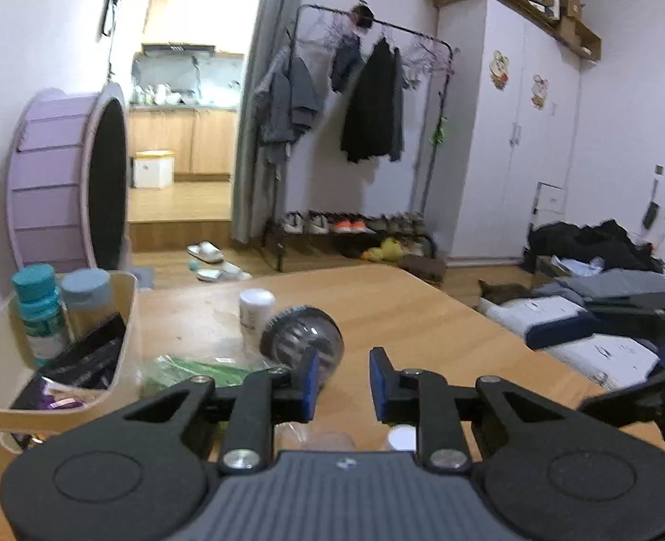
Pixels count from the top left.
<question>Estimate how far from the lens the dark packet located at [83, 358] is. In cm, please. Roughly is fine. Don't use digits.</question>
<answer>twenty-three centimetres</answer>
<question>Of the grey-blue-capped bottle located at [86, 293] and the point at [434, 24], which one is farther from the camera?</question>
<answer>the point at [434, 24]</answer>
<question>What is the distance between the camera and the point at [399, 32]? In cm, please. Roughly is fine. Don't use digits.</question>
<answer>one hundred seventy-nine centimetres</answer>
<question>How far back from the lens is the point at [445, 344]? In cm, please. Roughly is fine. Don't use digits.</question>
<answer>thirty-eight centimetres</answer>
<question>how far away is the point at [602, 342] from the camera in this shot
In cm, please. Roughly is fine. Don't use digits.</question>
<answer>fifty-six centimetres</answer>
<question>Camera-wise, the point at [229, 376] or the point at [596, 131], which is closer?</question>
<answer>the point at [229, 376]</answer>
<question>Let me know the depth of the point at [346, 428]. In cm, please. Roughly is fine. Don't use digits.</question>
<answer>twenty-five centimetres</answer>
